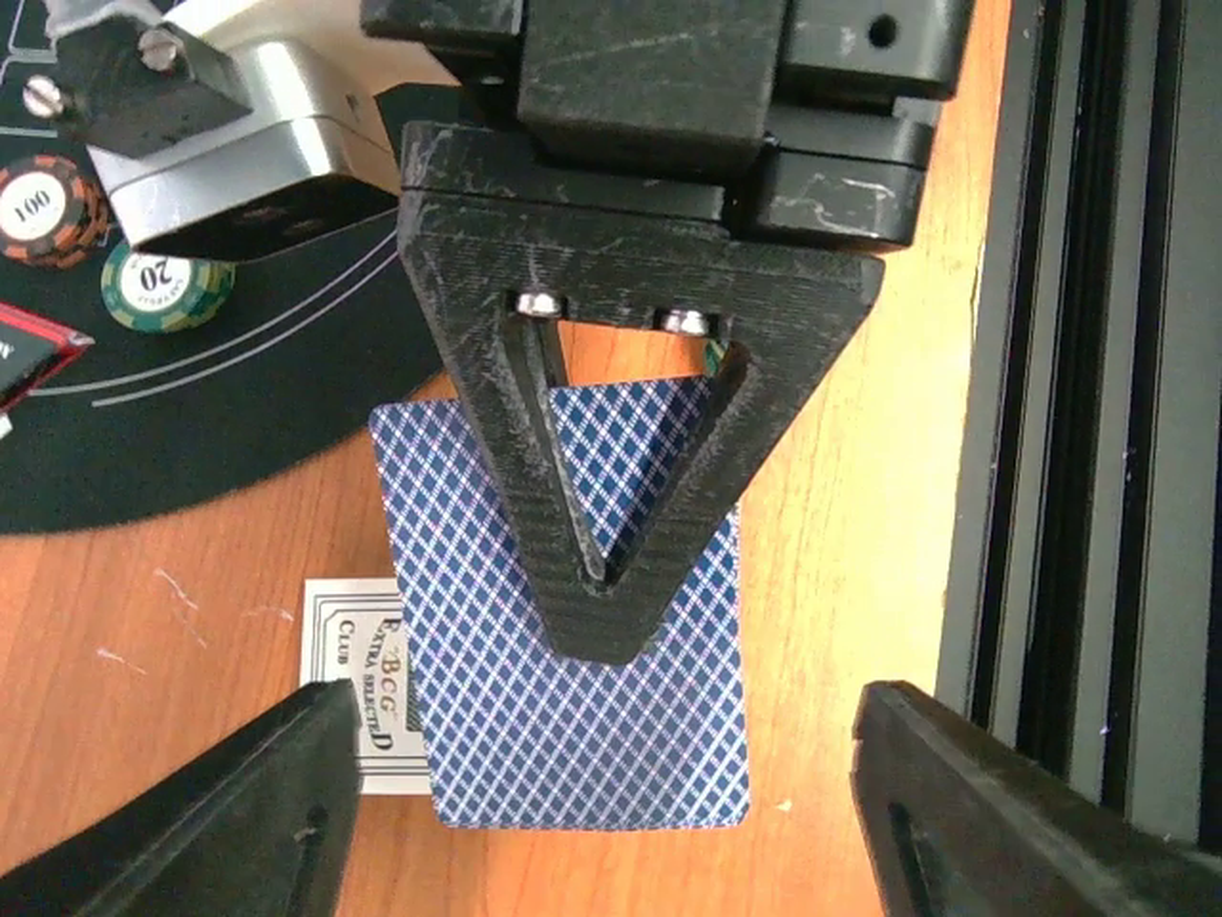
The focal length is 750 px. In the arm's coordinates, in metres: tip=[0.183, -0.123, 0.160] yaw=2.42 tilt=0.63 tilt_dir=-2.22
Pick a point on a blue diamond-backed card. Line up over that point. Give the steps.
Blue diamond-backed card: pixel (545, 740)
Where the gripper would land: (622, 694)
Gap right in the image ≈ -0.015 m
Gap up in the image ≈ -0.009 m
Image right, in the arm's axes = (cos(yaw), sin(yaw)) = (cos(2.42), sin(2.42)) = (-0.751, 0.661)
Image up, in the arm's axes = (-sin(yaw), cos(yaw)) = (-0.661, -0.751)
Move = gap right × image right + gap up × image up = -0.015 × (-0.751, 0.661) + (-0.009) × (-0.661, -0.751) = (0.017, -0.003) m
Goal = tip + move = (0.183, -0.123) + (0.017, -0.003) = (0.200, -0.126) m
Length of the move = √(0.017² + (-0.003)²) = 0.017 m
Lined up to begin with (within 0.02 m)? 0.017 < 0.02, so yes
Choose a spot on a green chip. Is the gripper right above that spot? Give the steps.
Green chip: pixel (155, 295)
Where the gripper would land: (622, 694)
Gap right in the image ≈ -0.164 m
Gap up in the image ≈ 0.123 m
Image right, in the arm's axes = (cos(yaw), sin(yaw)) = (cos(2.42), sin(2.42)) = (-0.751, 0.661)
Image up, in the arm's axes = (-sin(yaw), cos(yaw)) = (-0.661, -0.751)
Move = gap right × image right + gap up × image up = -0.164 × (-0.751, 0.661) + 0.123 × (-0.661, -0.751) = (0.042, -0.201) m
Goal = tip + move = (0.183, -0.123) + (0.042, -0.201) = (0.225, -0.324) m
Length of the move = √(0.042² + (-0.201)²) = 0.205 m
Lined up (within 0.02 m)? 0.205 ≥ 0.02, so no
